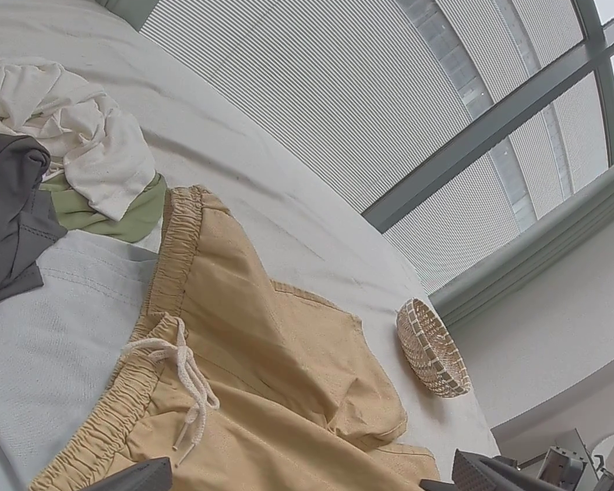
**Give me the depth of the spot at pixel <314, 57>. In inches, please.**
43.7 inches.

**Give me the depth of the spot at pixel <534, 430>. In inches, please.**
65.3 inches.

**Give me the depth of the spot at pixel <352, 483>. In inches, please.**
9.7 inches.

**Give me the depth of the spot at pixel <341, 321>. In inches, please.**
20.7 inches.

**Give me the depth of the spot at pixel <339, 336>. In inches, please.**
19.0 inches.

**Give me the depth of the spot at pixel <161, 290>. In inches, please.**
9.7 inches.

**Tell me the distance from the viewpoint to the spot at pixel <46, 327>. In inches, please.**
6.1 inches.

